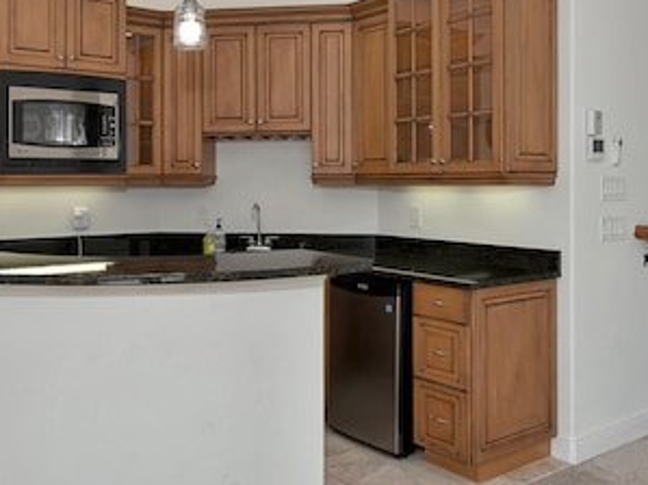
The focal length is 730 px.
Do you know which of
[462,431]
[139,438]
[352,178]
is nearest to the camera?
[139,438]

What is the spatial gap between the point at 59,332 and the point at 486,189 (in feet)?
8.14

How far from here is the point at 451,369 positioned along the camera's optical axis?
3419mm

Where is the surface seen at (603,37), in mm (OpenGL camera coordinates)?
(1382, 1021, -3622)

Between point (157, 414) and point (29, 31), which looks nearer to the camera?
point (157, 414)

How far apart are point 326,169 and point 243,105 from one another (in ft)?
2.11

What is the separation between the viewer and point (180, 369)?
226 centimetres

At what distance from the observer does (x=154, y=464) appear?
7.42 ft

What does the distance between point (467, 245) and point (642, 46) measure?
4.55 ft

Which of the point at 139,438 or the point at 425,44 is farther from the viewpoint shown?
the point at 425,44

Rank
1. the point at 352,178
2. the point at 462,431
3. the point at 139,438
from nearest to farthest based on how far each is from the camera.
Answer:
the point at 139,438 → the point at 462,431 → the point at 352,178

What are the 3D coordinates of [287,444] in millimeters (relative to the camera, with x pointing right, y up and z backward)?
(-126, -662, -2459)

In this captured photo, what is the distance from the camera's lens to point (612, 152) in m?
3.70

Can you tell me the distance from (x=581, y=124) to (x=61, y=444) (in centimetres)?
270

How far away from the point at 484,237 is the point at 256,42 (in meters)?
1.78

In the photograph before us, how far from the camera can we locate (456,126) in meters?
3.64

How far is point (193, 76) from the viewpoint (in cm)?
439

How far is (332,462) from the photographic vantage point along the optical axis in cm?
361

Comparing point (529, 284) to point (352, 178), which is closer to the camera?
point (529, 284)

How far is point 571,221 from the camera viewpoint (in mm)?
3554

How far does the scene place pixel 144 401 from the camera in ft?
7.34

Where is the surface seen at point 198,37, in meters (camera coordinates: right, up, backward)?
(-0.48, 0.78, -2.69)

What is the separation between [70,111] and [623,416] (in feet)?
10.9
